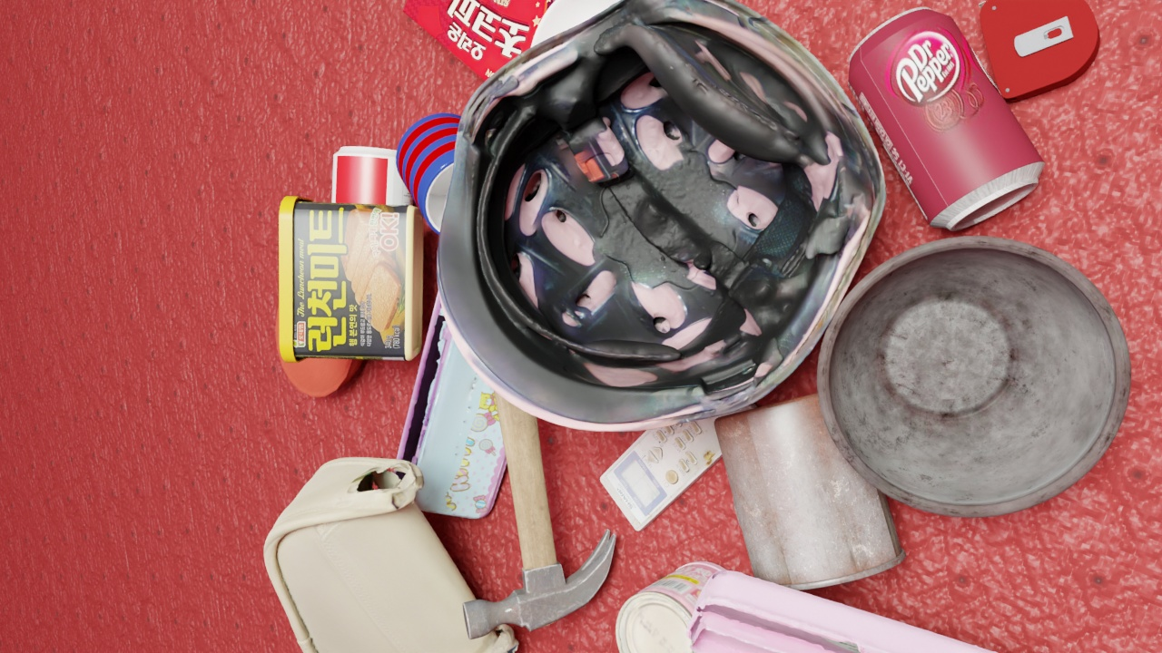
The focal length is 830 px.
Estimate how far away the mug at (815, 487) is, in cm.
51.8
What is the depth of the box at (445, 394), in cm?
69.5
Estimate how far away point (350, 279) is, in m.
0.639
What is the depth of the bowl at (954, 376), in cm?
45.0
